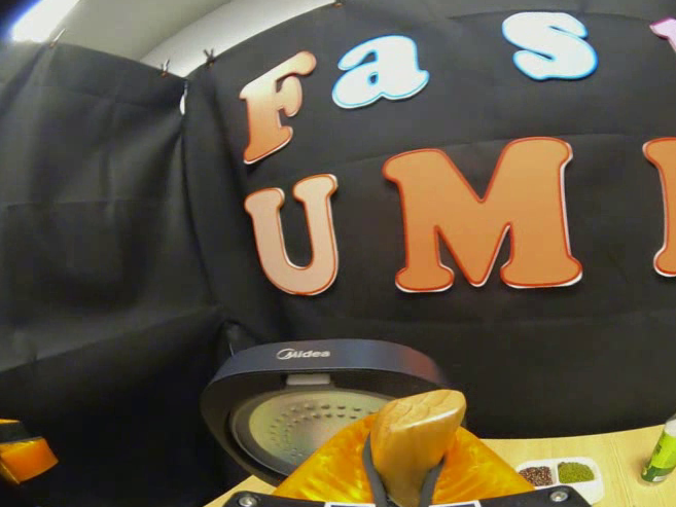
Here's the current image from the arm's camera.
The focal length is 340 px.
the point at (x=458, y=357) range from camera:
60.3 centimeters
distance the point at (x=391, y=267) to the point at (x=421, y=50):
56.7 centimeters
depth of the point at (x=421, y=50):
59.5 centimeters
the point at (x=534, y=378) z-depth:
52.2 centimeters
distance from camera to the point at (x=633, y=363):
41.0 centimeters
